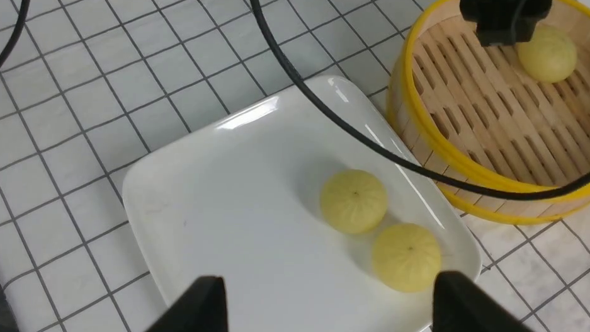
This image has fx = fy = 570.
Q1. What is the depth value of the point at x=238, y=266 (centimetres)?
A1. 47.0 centimetres

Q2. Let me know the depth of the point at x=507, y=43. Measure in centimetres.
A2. 36.5 centimetres

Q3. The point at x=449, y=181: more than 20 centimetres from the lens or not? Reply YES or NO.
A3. YES

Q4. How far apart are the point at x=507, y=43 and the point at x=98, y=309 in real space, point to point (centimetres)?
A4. 35.8 centimetres

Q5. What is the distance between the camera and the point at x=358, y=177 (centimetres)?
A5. 47.2 centimetres

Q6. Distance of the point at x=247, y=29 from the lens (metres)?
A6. 0.598 metres

